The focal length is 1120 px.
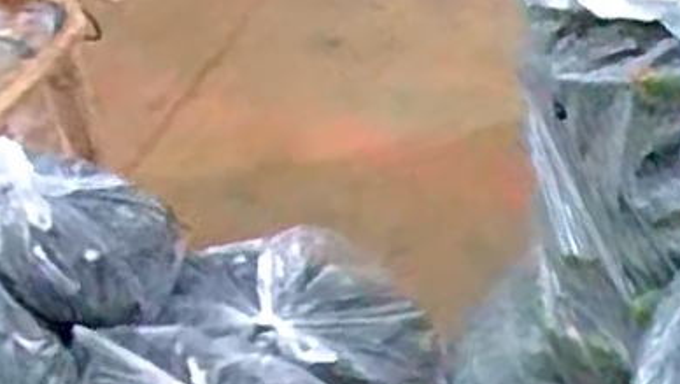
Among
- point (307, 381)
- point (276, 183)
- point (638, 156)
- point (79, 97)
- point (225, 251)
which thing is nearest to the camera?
point (638, 156)

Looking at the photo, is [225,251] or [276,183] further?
[276,183]

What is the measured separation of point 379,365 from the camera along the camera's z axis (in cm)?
116.7

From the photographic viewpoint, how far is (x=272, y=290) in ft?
3.909

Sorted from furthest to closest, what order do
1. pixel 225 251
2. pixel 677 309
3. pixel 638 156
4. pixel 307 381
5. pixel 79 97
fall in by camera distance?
pixel 79 97
pixel 225 251
pixel 307 381
pixel 638 156
pixel 677 309

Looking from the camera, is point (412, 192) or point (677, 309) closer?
point (677, 309)

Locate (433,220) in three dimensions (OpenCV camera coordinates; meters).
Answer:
(0.163, 0.049, 1.933)

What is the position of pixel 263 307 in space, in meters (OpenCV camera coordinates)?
(-0.080, 0.122, 1.186)

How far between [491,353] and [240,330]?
0.386 meters

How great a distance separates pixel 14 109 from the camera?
1488 millimetres

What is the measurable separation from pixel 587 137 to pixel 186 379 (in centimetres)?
57.9

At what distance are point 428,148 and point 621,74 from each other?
4.369 ft

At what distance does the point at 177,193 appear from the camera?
1923 millimetres

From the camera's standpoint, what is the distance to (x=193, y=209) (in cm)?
193.2

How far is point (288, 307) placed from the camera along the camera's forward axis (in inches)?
46.92

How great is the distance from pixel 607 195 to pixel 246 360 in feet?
1.827

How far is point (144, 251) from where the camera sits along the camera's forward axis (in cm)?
120.1

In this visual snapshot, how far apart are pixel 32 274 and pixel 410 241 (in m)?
0.889

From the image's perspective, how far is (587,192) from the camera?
678mm

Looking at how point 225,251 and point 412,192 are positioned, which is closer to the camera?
point 225,251

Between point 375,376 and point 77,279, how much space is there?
32.2 cm

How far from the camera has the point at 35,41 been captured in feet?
4.868

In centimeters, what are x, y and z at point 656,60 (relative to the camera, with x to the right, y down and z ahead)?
(18.3, -7.6, 63.3)
